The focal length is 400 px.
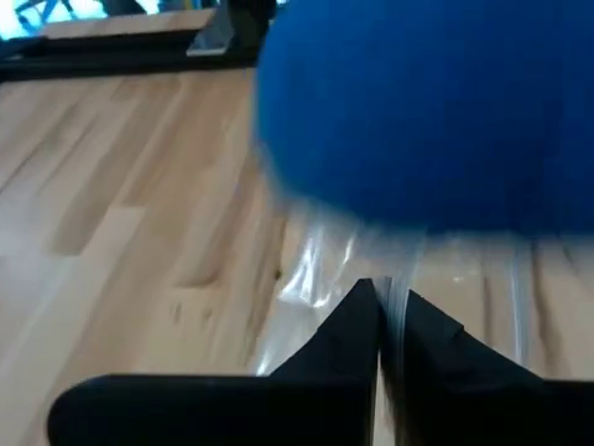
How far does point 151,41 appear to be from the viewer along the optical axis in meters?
0.562

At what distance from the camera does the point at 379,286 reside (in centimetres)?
9.5

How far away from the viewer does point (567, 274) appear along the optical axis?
253 millimetres

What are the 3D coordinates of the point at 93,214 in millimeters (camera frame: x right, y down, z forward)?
(-183, -7, 375)

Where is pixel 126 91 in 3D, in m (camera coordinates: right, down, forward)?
(-0.210, -0.164, 0.515)

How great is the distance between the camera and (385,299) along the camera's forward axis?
0.088 m

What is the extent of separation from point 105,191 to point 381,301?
370mm

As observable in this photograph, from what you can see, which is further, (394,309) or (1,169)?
(1,169)

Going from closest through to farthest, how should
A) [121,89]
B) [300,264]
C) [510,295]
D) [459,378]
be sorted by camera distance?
[459,378] → [510,295] → [300,264] → [121,89]

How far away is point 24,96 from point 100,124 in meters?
0.162

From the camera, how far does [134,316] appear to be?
296mm

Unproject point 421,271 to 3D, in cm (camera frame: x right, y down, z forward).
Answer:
(8.8, 3.5, 27.6)

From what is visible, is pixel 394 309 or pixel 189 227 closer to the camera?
pixel 394 309

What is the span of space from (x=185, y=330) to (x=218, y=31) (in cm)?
40.3

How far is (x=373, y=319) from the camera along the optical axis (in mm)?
77

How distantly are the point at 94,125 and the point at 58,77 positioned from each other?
15.6 cm

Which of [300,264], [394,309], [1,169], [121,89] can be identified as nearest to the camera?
[394,309]

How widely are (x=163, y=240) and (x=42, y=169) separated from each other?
197mm

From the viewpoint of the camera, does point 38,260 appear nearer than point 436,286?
No

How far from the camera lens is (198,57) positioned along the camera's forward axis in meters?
0.509

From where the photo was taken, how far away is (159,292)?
0.306 meters

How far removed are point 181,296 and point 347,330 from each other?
9.76 inches

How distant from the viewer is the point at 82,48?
1.919 feet
